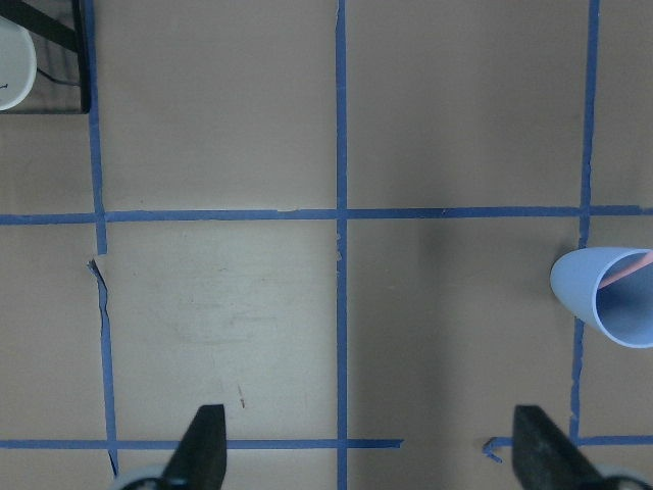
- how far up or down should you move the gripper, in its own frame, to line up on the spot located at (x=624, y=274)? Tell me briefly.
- You need 0.4 centimetres up.
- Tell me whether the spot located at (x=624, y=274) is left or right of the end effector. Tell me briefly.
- From what I can see, right.
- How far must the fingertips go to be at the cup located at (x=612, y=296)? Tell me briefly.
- I estimate 40.1 centimetres.
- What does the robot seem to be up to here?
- Possibly getting ready to pick up a cup
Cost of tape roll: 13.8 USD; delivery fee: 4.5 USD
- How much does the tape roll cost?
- 13.8 USD
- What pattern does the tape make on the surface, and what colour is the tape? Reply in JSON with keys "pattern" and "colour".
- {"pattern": "grid", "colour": "blue"}
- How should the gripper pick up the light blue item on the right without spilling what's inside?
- Grip it gently around its sides and tip its open end upward so the pink item stays inside.
